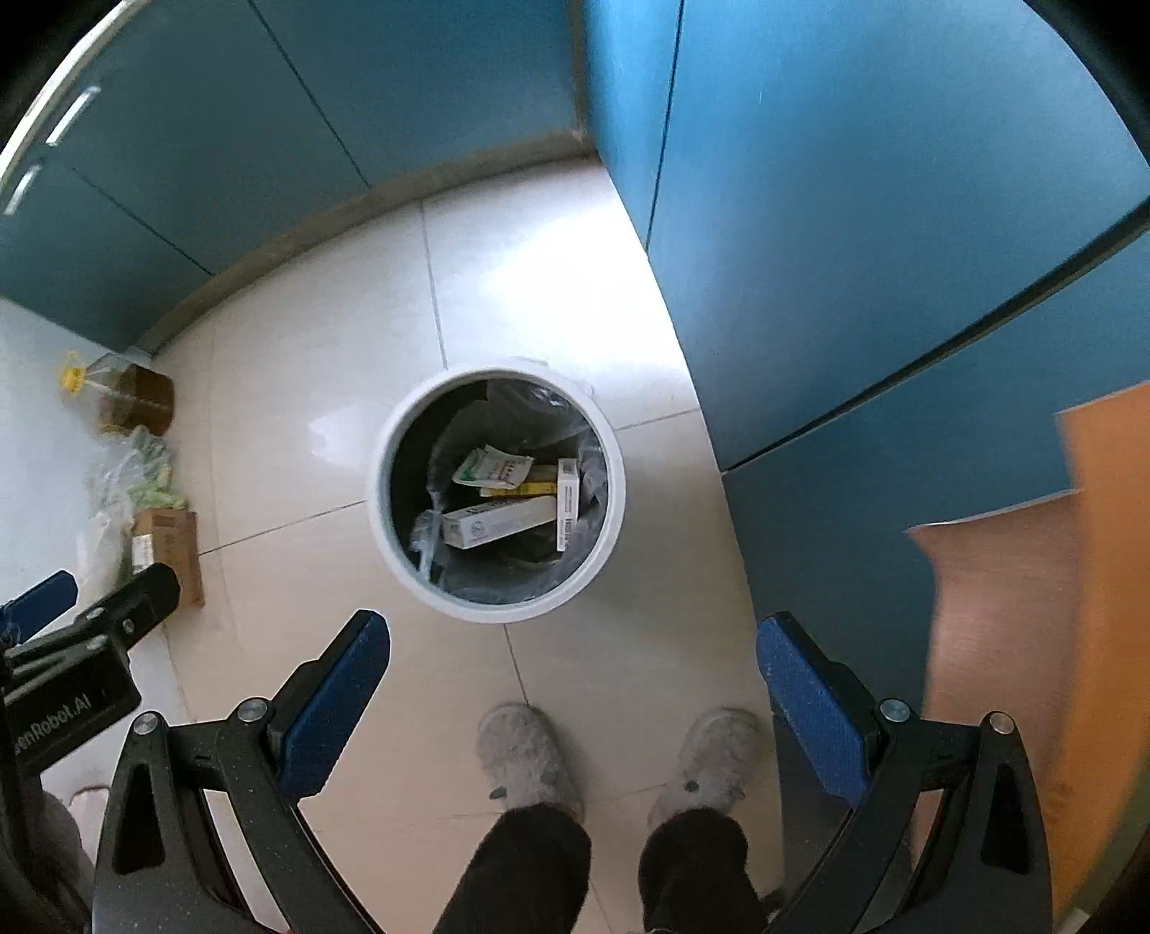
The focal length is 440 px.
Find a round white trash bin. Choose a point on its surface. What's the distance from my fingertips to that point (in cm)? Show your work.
Where the fingertips would meet: at (577, 611), depth ≈ 12.9 cm
Round white trash bin: at (397, 491), depth ≈ 43.5 cm
Ahead = object depth - fingertip depth = 43.5 - 12.9 = 30.6 cm
Right of the fingertips ≈ -18.6 cm
Down from the fingertips ≈ -3.5 cm
Total distance = sqrt(ahead^2 + right^2 + down^2) = sqrt(30.6^2 + (-18.6)^2 + (-3.5)^2) = 36.0 cm
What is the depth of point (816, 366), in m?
0.25
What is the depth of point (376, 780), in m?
0.63
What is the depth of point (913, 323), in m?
0.15
